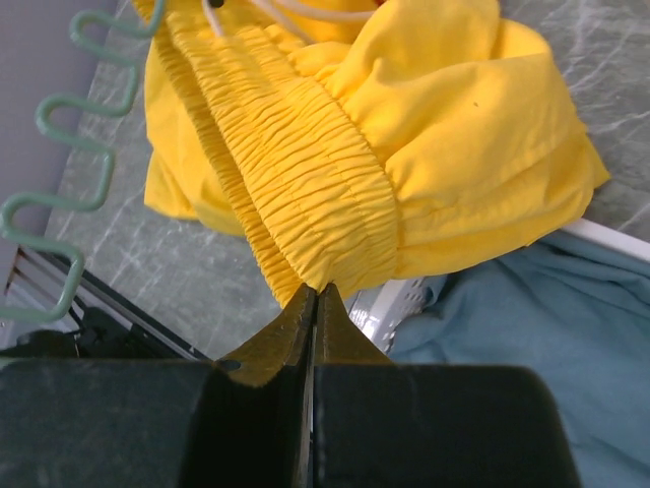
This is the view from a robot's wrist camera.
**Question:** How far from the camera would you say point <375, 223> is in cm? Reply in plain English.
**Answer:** I'd estimate 14.0cm.

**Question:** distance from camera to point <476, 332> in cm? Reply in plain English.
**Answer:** Maybe 30.6cm.

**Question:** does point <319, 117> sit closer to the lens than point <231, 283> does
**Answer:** Yes

